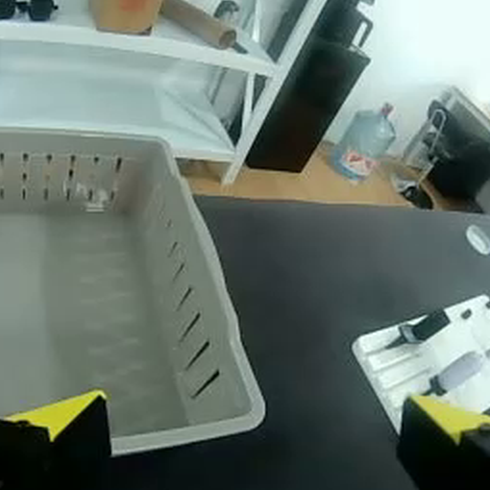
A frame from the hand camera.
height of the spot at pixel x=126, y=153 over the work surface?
2.3 in.
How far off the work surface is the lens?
10.2 in.
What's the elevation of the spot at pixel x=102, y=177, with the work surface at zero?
1.2 in.
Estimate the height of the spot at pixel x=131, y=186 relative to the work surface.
1.0 in.
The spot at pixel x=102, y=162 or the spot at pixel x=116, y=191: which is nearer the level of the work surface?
The spot at pixel x=116, y=191.
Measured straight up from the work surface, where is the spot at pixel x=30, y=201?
0.0 in.
